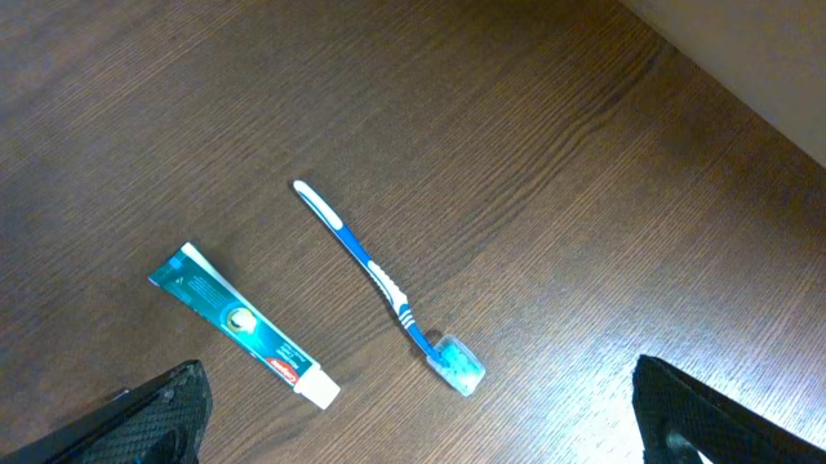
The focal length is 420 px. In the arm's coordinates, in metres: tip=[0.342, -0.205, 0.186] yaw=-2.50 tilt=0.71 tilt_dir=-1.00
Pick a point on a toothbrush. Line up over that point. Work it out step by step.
Toothbrush: pixel (452, 360)
Where the gripper would land: (393, 361)
Error right in the picture ≈ 0.038 m
Error up in the picture ≈ 0.001 m
Picture right, in the arm's axes = (cos(yaw), sin(yaw)) = (cos(-2.50), sin(-2.50)) = (-0.801, -0.598)
Picture up, in the arm's axes = (-sin(yaw), cos(yaw)) = (0.598, -0.801)
Move = error right × picture right + error up × picture up = 0.038 × (-0.801, -0.598) + 0.001 × (0.598, -0.801) = (-0.030, -0.024) m
New position = tip + move = (0.342, -0.205) + (-0.030, -0.024) = (0.312, -0.229) m
Length of the move = √((-0.030)² + (-0.024)²) = 0.038 m
Lined up before the move (within 0.02 m)? 0.038 ≥ 0.02, so no
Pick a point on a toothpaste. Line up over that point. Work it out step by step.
Toothpaste: pixel (187, 276)
Where the gripper would land: (393, 361)
Error right in the picture ≈ -0.137 m
Error up in the picture ≈ 0.052 m
Picture right, in the arm's axes = (cos(yaw), sin(yaw)) = (cos(-2.50), sin(-2.50)) = (-0.801, -0.598)
Picture up, in the arm's axes = (-sin(yaw), cos(yaw)) = (0.598, -0.801)
Move = error right × picture right + error up × picture up = -0.137 × (-0.801, -0.598) + 0.052 × (0.598, -0.801) = (0.141, 0.040) m
New position = tip + move = (0.342, -0.205) + (0.141, 0.040) = (0.483, -0.165) m
Length of the move = √(0.141² + 0.040²) = 0.147 m
Lined up before the move (within 0.02 m)? 0.147 ≥ 0.02, so no
